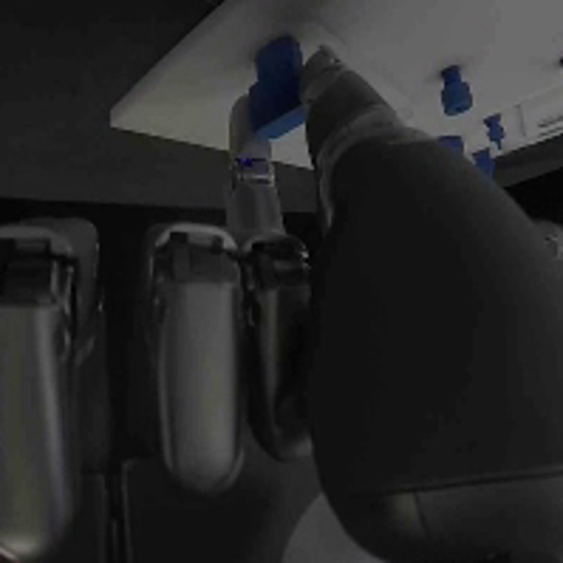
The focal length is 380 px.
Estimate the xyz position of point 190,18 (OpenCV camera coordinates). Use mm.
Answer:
(-33, -72, 116)

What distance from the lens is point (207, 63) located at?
0.13 m

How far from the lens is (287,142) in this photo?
0.23m

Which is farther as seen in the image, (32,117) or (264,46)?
(32,117)

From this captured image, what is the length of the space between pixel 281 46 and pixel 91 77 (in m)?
0.08

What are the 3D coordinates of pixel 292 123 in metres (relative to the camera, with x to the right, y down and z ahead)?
(0.004, -0.044, 0.127)

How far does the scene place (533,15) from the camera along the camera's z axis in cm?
10.2

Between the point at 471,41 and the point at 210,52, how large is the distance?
0.10 meters

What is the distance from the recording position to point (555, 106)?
223mm

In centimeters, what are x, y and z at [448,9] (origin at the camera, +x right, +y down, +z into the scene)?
(5.2, -6.7, 9.7)

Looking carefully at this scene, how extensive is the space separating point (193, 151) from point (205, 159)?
0.055ft

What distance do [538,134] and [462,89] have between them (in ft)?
0.76

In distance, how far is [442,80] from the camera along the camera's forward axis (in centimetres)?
14.4

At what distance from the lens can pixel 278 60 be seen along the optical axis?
122mm

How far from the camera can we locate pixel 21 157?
7.23 inches

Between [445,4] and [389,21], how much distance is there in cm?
1.9

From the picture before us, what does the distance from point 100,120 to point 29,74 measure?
0.155 feet

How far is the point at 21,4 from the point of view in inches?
3.56

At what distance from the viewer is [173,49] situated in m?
0.13
